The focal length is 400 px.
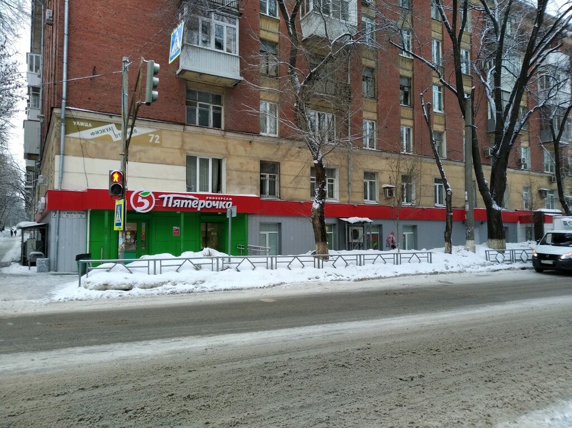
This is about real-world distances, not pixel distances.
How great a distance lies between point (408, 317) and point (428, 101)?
22.4 meters

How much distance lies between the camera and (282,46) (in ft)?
71.6

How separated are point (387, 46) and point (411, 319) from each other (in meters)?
20.2

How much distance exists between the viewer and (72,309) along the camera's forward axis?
850 cm

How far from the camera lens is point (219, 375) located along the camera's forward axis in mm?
4512

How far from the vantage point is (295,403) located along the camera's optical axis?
382 cm

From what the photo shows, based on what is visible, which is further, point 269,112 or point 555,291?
point 269,112

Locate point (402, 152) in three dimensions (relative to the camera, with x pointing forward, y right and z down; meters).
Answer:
(24.95, 7.33, -3.89)

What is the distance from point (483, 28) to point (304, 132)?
17.0 meters

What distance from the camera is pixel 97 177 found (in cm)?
1695

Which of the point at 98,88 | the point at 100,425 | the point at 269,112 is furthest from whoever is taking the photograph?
the point at 269,112

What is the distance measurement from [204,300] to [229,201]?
9761mm

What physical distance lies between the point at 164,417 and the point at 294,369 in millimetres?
1704

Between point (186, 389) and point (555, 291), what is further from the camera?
point (555, 291)

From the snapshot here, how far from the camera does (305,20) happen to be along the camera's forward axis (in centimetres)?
2130

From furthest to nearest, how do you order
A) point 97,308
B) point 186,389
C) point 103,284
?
point 103,284, point 97,308, point 186,389

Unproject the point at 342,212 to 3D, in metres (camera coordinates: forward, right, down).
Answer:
(22.64, 3.24, -0.08)

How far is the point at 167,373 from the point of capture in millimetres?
4551

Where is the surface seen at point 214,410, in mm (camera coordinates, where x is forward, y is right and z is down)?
(3643, -654, 1804)

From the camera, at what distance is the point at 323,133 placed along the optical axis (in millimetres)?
15297

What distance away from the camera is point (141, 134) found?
18.0 meters

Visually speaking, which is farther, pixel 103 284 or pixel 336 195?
pixel 336 195

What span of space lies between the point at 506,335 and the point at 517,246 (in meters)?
20.1
